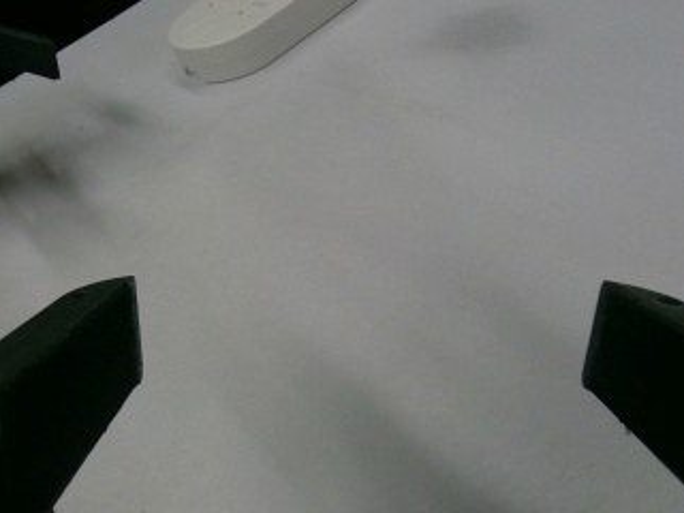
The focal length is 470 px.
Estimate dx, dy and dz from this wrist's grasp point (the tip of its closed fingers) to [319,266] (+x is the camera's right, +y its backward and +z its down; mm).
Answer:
(-13, -107, -2)

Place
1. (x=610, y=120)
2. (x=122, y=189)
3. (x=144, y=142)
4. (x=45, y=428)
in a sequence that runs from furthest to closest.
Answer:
(x=144, y=142) → (x=122, y=189) → (x=610, y=120) → (x=45, y=428)

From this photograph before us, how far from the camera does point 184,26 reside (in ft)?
1.182

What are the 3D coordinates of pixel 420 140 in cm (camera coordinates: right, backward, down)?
(4.2, -25.6, -6.3)

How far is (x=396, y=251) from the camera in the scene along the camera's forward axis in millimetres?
214

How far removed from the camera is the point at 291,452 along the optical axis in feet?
0.557

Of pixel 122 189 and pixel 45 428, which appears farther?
pixel 122 189

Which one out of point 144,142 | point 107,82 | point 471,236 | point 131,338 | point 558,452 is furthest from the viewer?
point 107,82

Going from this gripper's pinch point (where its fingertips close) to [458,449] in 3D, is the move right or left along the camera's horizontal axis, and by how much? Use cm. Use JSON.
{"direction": "right", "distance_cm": 3.7}

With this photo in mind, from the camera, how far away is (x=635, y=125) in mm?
224

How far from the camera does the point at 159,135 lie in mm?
329

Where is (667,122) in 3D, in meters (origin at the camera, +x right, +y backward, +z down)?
(0.148, -0.220, -0.061)

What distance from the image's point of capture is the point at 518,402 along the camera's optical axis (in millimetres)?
162

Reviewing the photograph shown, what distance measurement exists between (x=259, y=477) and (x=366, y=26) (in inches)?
12.39

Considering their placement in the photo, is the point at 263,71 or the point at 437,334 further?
the point at 263,71

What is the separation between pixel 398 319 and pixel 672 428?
118 millimetres

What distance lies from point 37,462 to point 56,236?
26.9cm

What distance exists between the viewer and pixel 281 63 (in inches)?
13.67

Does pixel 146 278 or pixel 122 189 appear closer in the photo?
pixel 146 278

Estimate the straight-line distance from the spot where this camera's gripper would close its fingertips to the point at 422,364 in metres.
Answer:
0.080

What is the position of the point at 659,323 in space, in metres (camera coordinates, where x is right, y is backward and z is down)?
(0.052, -0.079, 0.011)

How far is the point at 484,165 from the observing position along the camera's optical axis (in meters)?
0.232

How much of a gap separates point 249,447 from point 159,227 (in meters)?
0.147

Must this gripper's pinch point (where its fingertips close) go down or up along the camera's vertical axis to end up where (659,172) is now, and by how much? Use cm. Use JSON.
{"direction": "up", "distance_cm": 4.2}

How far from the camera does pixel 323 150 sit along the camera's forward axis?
271mm

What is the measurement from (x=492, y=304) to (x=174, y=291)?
0.152 meters

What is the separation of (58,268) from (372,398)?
0.680ft
